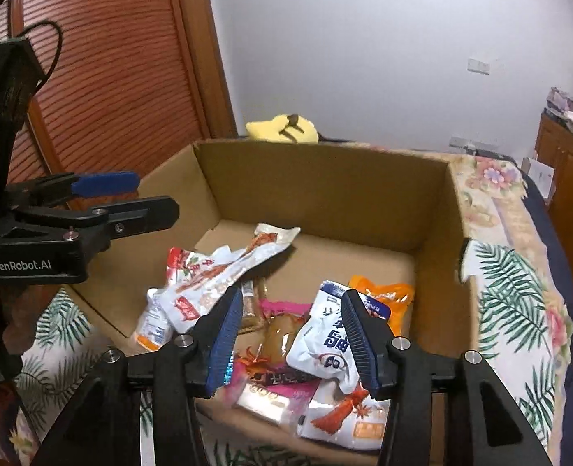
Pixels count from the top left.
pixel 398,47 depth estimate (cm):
124
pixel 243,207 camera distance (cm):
34
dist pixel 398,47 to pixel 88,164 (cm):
185
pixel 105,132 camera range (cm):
64
